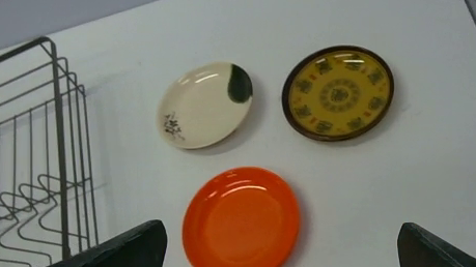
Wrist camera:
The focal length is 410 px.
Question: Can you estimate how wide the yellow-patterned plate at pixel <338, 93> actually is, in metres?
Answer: 0.150 m

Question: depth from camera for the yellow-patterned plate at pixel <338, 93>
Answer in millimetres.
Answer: 556 mm

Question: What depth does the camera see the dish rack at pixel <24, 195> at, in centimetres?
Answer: 62.0 cm

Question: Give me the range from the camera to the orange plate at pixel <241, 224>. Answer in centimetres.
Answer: 51.4 cm

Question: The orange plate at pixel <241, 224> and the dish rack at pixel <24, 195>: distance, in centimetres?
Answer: 36.5 cm

